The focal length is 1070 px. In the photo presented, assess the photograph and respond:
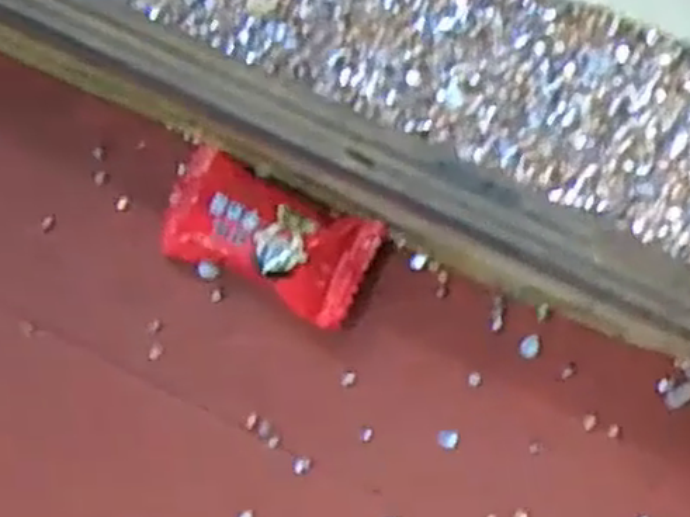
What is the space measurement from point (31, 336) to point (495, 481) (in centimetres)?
11.3

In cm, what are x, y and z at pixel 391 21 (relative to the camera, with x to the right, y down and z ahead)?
(1.0, -5.2, 23.2)

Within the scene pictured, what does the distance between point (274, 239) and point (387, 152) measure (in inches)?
1.64

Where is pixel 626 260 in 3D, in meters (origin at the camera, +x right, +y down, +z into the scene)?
(0.052, 0.000, 0.195)

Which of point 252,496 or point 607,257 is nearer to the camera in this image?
point 607,257

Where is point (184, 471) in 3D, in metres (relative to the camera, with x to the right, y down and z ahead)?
(-0.037, 0.049, 0.246)

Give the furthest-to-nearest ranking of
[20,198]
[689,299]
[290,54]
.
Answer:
[20,198] > [290,54] > [689,299]

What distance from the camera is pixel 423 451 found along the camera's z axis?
0.786 feet

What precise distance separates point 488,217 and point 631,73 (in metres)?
0.052

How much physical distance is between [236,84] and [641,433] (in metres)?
0.116

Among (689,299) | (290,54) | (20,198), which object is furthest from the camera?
(20,198)

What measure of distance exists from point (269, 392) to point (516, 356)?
0.188 ft

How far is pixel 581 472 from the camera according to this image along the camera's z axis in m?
0.234

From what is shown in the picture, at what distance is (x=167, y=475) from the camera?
248mm

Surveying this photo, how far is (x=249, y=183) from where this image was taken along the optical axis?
242 millimetres

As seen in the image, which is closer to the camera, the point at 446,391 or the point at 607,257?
the point at 607,257

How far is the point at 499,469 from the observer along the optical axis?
0.778 ft

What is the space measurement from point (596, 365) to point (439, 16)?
0.085m

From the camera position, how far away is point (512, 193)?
0.200 metres

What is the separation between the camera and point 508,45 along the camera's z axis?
8.99 inches

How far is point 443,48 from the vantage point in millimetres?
229

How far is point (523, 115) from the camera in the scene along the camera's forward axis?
222 mm

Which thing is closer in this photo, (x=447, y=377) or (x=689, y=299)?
(x=689, y=299)
